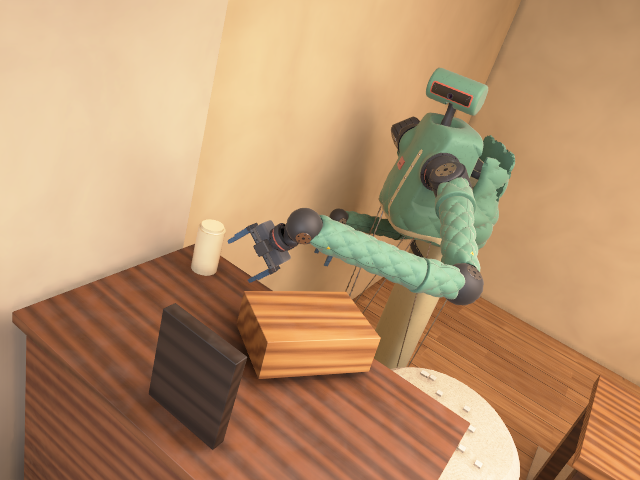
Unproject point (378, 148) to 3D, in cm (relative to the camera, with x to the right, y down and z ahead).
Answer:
(30.1, -47.0, 270.9)

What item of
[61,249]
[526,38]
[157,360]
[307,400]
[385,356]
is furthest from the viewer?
[526,38]

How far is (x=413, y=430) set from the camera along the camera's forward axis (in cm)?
116.7

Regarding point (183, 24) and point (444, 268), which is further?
point (444, 268)

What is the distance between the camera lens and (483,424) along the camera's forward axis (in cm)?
199.8

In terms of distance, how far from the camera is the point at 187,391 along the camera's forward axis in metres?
0.974

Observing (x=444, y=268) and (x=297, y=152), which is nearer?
(x=444, y=268)

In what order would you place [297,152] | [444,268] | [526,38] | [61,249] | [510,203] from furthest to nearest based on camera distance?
[510,203] > [526,38] > [297,152] > [444,268] > [61,249]

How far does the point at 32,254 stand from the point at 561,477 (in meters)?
2.737

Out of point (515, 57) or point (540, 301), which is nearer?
point (515, 57)

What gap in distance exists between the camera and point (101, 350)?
43.82 inches

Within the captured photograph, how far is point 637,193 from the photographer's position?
11.168 ft

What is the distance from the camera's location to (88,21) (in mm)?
1012

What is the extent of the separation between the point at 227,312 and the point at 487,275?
317.1 centimetres

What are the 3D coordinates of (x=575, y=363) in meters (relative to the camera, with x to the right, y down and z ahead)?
(1.814, 0.877, 3.743)

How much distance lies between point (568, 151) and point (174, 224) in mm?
2973

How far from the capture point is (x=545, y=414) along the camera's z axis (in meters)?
3.167

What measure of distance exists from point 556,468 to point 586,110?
2.225 metres

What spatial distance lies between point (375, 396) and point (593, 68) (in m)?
3.037

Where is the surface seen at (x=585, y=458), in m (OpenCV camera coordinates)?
(0.946, 0.778, 1.877)

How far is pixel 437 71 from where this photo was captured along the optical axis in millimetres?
1926

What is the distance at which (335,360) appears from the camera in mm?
1203

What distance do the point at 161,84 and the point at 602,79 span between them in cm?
308.7
